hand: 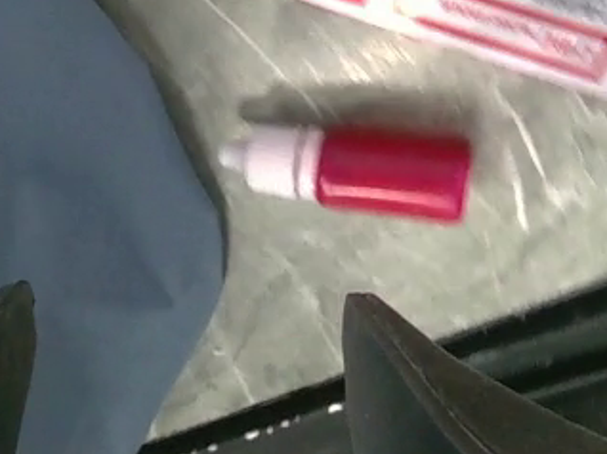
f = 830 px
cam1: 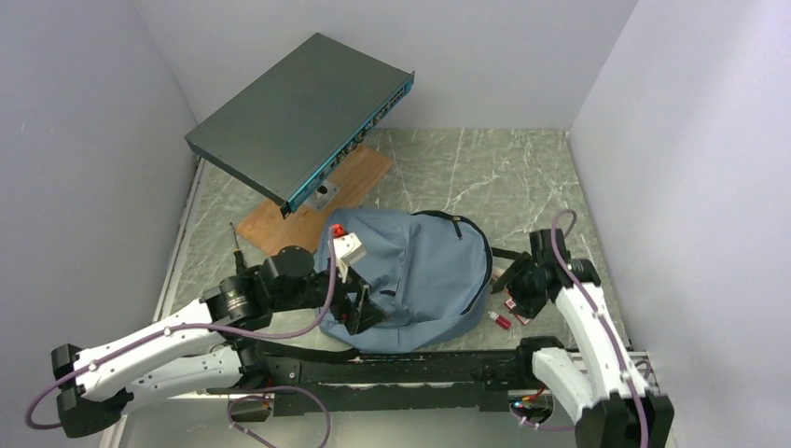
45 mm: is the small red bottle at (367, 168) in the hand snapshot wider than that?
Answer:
no
